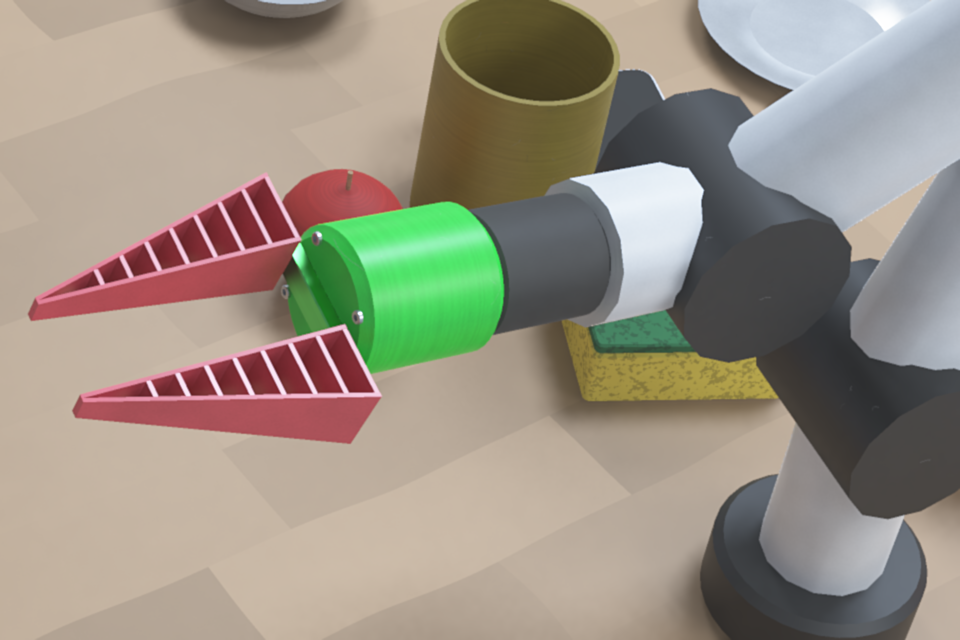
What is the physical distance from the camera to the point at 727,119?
103.6 cm

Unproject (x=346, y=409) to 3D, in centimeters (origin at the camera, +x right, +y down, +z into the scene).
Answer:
(-4.6, 3.1, 91.3)

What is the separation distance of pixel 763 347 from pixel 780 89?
17.56 inches

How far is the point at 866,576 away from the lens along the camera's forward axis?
3.769 feet

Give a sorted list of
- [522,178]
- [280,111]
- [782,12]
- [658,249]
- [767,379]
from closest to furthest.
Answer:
[658,249] → [767,379] → [522,178] → [280,111] → [782,12]

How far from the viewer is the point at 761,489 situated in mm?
1190

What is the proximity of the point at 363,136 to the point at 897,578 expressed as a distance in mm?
386

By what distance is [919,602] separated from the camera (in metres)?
1.161

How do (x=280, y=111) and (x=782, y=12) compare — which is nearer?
(x=280, y=111)

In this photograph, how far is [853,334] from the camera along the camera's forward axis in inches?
42.41

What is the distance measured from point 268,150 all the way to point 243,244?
42.1cm

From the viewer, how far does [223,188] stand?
133.6 cm

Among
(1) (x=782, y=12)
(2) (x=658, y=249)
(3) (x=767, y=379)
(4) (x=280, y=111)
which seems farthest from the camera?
(1) (x=782, y=12)

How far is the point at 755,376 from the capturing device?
1270mm

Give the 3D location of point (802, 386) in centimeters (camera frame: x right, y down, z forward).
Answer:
(13.1, 2.7, 109.0)

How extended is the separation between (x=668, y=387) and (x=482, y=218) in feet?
1.039

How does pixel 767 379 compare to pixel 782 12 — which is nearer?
pixel 767 379

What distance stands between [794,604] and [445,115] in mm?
299

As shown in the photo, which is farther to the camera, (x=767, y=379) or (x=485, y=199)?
(x=485, y=199)

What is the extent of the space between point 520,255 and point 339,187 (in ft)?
1.005

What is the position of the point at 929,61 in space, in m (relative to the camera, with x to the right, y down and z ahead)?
(0.166, -0.095, 0.988)

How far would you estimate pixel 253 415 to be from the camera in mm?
904

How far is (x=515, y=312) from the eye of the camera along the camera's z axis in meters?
0.969
